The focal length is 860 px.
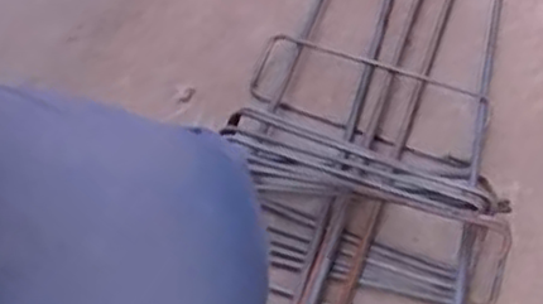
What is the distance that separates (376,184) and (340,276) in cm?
8.7

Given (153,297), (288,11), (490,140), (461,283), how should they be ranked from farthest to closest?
(288,11) → (490,140) → (461,283) → (153,297)

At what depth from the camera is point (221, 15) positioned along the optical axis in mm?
1011

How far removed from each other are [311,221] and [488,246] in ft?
0.524

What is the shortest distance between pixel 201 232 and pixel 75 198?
55 millimetres

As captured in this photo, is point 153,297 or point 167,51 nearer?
point 153,297

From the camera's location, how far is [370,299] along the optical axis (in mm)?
736

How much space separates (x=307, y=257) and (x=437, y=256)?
4.62 inches

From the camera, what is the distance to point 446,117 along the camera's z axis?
87.9 cm

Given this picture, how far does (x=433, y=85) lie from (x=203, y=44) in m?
0.259

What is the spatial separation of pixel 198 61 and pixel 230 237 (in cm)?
58.6

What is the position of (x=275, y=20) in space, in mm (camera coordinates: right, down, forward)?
(5, -150, 972)

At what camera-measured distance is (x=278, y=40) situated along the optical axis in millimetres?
936

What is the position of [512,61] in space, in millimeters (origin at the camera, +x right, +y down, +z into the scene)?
(280, -106, 987)

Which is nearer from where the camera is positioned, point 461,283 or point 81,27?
point 461,283

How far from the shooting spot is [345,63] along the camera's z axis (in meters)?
0.927

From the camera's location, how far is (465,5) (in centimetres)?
106.1

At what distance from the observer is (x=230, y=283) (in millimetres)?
382

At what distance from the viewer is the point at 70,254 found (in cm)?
35.6

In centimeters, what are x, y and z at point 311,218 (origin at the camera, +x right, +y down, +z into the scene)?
(3.6, 6.0, 78.4)

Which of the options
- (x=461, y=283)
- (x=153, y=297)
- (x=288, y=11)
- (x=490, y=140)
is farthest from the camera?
(x=288, y=11)

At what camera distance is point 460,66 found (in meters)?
0.969

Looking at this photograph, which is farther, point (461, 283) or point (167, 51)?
point (167, 51)
